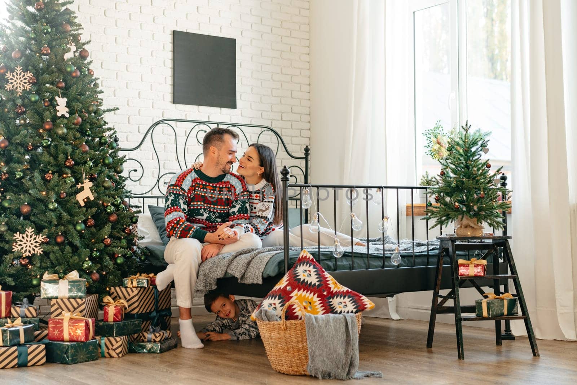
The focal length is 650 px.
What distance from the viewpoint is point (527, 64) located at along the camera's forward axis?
354 cm

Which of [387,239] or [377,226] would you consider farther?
[377,226]

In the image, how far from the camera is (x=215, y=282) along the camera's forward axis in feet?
10.1

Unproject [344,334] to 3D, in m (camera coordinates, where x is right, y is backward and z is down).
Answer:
(0.21, -2.46, 0.53)

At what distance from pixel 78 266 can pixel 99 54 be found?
5.88 ft

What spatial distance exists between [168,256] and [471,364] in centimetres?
151

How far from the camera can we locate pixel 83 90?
11.0 ft

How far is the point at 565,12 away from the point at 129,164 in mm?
2835

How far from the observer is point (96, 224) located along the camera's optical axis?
3338 millimetres

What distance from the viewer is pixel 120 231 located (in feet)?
11.1

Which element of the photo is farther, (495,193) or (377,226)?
(377,226)

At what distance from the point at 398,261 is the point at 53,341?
1.58 metres

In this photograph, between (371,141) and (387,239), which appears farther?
(371,141)

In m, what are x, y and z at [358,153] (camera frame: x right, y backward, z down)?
(0.49, -4.56, -0.27)

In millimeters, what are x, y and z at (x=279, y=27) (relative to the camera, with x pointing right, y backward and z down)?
(-70, -5207, -1316)

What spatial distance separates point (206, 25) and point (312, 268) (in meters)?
2.75

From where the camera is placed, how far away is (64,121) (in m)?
3.20

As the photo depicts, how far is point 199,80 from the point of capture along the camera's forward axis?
478cm

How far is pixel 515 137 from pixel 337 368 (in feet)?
6.00

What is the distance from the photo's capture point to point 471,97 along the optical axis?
165 inches

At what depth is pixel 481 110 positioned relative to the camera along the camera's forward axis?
4.13m

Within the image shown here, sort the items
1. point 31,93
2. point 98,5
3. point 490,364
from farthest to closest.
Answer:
point 98,5 → point 31,93 → point 490,364

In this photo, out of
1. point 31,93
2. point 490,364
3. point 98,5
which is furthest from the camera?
point 98,5
